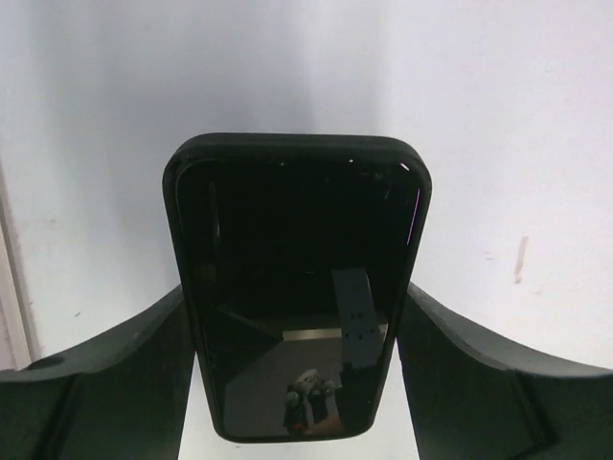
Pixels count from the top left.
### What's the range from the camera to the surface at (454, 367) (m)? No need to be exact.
around 0.08m

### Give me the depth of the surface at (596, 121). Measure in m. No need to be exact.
around 0.17m

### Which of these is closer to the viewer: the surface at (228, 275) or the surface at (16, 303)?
the surface at (228, 275)

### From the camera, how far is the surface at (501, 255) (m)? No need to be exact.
around 0.19m

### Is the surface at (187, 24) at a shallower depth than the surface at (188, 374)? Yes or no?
no

